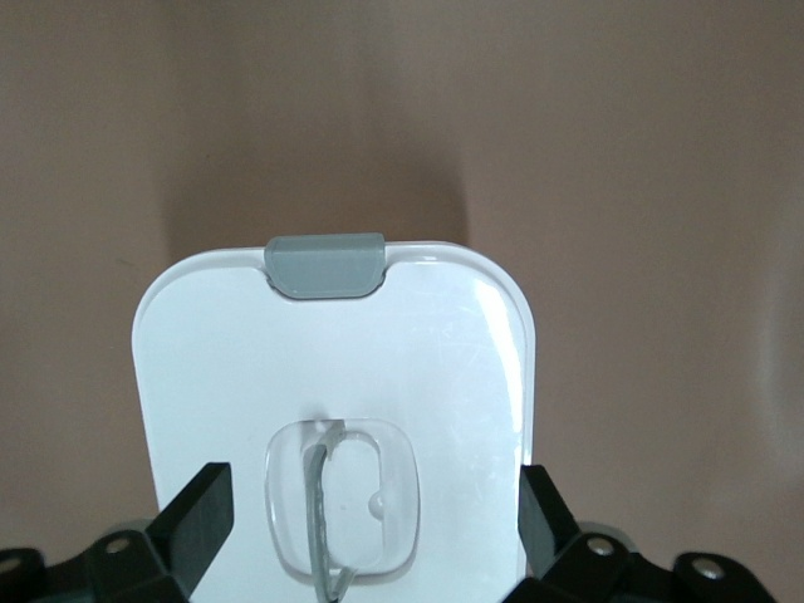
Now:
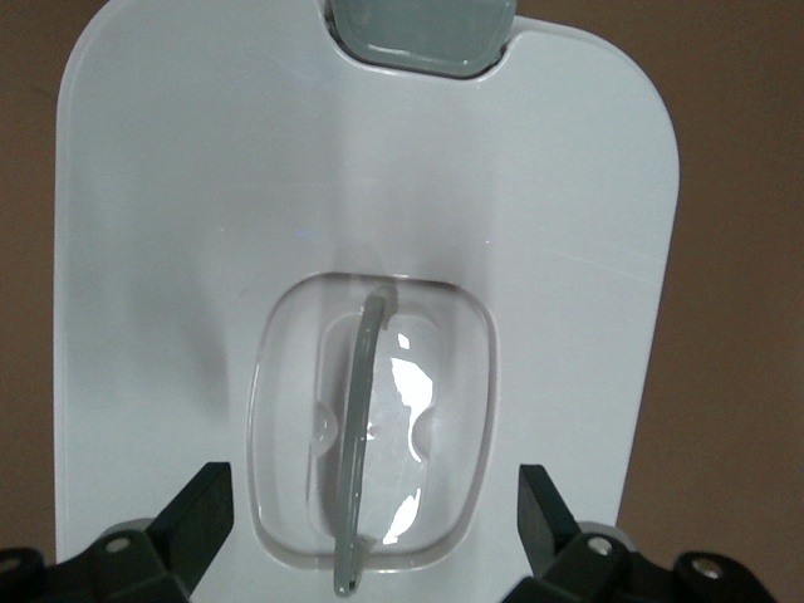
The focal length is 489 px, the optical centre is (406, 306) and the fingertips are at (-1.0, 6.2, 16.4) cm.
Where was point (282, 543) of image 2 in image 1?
[300, 570]
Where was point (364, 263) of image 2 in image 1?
[320, 413]
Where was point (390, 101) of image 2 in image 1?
[318, 318]
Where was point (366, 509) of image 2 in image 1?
[348, 550]
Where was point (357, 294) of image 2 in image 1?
[320, 430]
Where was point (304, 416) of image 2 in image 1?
[299, 499]
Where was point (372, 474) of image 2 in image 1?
[347, 531]
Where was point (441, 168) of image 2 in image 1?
[358, 352]
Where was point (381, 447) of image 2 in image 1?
[351, 514]
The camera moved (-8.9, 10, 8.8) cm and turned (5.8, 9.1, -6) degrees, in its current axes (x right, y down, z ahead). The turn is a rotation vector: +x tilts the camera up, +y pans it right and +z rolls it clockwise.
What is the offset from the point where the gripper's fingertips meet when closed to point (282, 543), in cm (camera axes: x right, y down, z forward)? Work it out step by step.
In image 1: (300, 570)
Lens distortion: small
Corrected for the turn = (300, 570) rotated by (-5.8, -9.1, 6) degrees = (171, 637)
Disparity in x = 171 - 282 = -111 px
Pixels from centre = 171 - 406 = -235 px
Depth = (focal length * move right - pixels from centre * move ahead) / disparity = (489 * (-8.9) - (-235) * 8.8) / (-111) = (-4352.1 - (-2068)) / (-111) = -2284.1 / (-111) = 20.6 cm
Right of the camera = (x - centre x) * depth / focal length = (282 - 406) * 20.6 / 489 = -5.2 cm
Down from the camera = (y - centre y) * depth / focal length = (543 - 306) * 20.6 / 489 = 10.0 cm
Offset = (right, down, depth) - fingertips = (-5.2, 10.0, 20.6) - (-1.0, 6.2, 16.4) = (-4.2, 3.8, 4.2) cm
Would the fingertips close on that exact spot? no
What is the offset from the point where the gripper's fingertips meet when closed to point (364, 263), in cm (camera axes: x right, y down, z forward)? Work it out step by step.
In image 1: (320, 413)
Lens distortion: small
Corrected for the turn = (320, 413) rotated by (-5.8, -9.1, 6) degrees = (219, 458)
Disparity in y = 458 - 263 = 195 px
Pixels from centre = 458 - 306 = 152 px
Depth = (focal length * move down - pixels from centre * move ahead) / disparity = (489 * 10 - 152 * 8.8) / 195 = (4890 - 1337.6) / 195 = 3552.4 / 195 = 18.2 cm
Right of the camera = (x - centre x) * depth / focal length = (364 - 406) * 18.2 / 489 = -1.6 cm
Down from the camera = (y - centre y) * depth / focal length = (263 - 306) * 18.2 / 489 = -1.6 cm
Offset = (right, down, depth) - fingertips = (-1.6, -1.6, 18.2) - (-1.0, 6.2, 16.4) = (-0.6, -7.8, 1.8) cm
Would the fingertips close on that exact spot? no
